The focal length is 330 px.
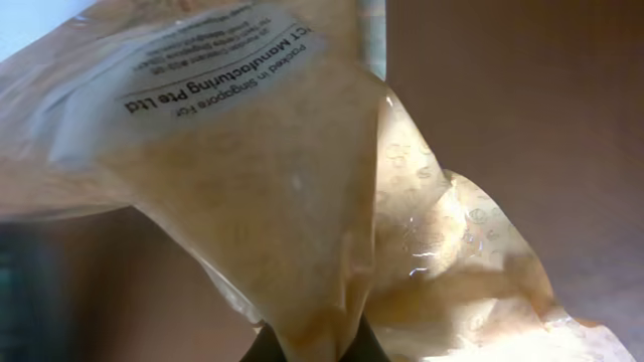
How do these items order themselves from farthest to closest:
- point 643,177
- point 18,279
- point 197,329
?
point 18,279, point 197,329, point 643,177

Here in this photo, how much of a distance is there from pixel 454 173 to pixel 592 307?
0.09 m

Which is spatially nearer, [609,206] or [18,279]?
[609,206]

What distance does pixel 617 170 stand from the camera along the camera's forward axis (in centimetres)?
15.1

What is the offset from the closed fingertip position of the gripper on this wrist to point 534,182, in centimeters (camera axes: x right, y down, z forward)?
(11.0, -3.3, 6.9)

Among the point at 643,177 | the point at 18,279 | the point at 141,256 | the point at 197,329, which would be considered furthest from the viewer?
the point at 18,279

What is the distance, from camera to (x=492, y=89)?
17.4 centimetres

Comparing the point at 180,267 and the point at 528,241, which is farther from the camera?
the point at 180,267

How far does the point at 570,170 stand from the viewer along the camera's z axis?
0.519 ft

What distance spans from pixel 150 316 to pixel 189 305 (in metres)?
0.05

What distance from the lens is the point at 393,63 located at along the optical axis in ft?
0.64

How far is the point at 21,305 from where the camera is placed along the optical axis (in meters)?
0.32

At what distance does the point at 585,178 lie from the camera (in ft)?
0.51

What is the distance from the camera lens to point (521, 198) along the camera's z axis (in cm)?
16.6

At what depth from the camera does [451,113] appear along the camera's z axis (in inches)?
7.16

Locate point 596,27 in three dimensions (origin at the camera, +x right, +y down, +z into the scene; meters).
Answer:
(0.133, -0.073, 0.156)

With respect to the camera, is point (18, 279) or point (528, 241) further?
point (18, 279)

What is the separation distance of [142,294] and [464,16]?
319mm

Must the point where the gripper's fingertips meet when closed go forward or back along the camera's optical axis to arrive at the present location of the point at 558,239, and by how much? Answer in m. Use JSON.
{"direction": "forward", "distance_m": 0.064}

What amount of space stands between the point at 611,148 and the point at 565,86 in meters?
0.04

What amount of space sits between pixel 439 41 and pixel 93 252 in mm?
347

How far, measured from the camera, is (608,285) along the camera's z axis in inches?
5.92

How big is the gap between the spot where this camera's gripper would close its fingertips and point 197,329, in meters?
0.20

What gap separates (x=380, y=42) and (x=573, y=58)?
99mm

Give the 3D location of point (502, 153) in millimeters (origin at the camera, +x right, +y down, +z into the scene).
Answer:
(96, -14, 171)

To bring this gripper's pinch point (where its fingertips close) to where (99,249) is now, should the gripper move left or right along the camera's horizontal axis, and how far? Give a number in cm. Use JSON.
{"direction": "left", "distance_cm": 21.0}

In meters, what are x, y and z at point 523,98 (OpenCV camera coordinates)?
(0.106, -0.042, 0.167)
